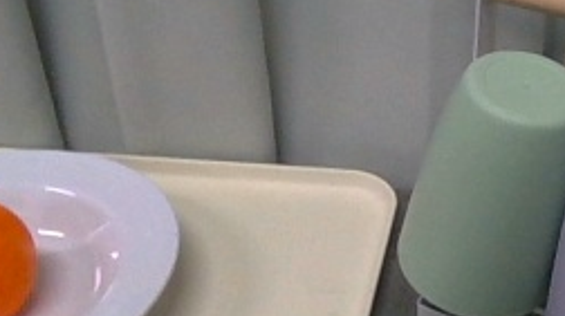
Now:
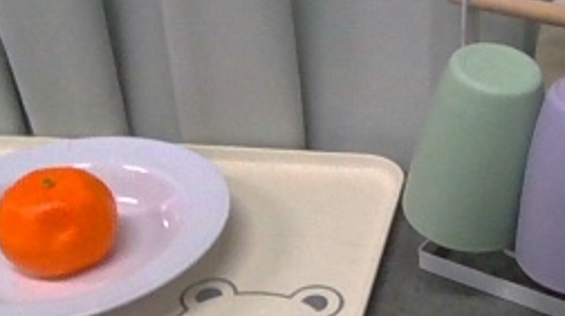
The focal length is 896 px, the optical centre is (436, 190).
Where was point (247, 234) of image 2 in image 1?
[202, 277]
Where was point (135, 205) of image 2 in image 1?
[60, 239]
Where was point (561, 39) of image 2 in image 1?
out of view
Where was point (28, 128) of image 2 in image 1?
out of view
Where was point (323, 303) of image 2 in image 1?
out of view
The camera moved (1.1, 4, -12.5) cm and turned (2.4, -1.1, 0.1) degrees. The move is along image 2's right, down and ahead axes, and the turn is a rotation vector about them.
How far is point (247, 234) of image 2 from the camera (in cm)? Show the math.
In image 1: (202, 277)
Lens distortion: small
Corrected for the turn = (202, 277) rotated by (-2.4, 1.1, -0.1) degrees = (219, 315)
Parallax in y = 315 - 234 = 81 px
Pixels from centre = 315 - 190 = 125 px
Depth = (focal length · move down - pixels from centre · move ahead) / parallax = (896 · 4 - 125 · (-12.5)) / 81 = (3584 - (-1562.5)) / 81 = 5146.5 / 81 = 63.5 cm
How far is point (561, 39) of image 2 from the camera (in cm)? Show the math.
In image 1: out of view, so can't triangulate
Depth ≈ 57.5 cm
